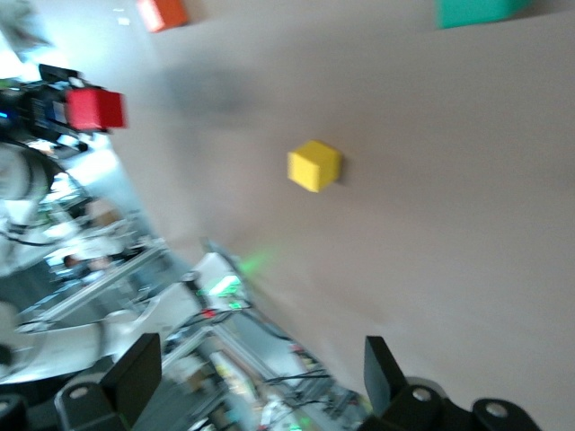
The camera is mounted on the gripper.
how far apart the spot at (171, 68) and the red block located at (93, 108)
[cm] No need to be exact.
About 28 cm, straight-line.
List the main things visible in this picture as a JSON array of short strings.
["yellow block", "red block", "orange-red block", "teal block", "grey surface", "black gripper fingers", "white robot arm parts", "cables", "metal frame", "green lights"]
Tell me the distance from the viewpoint to the red block located at (93, 108). [cm] No need to be exact.
Somewhere near 47 cm.
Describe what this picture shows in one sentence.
A tilted, slightly blurry view past a black gripper shows a few colored blocks around a smooth grey surface, with white robot arm parts, cables and metal framing on the left.
Is it the spot at (66, 400) or the spot at (171, 68) that's closer to the camera?
The spot at (66, 400) is closer.
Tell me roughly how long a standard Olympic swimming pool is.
About 50 metres
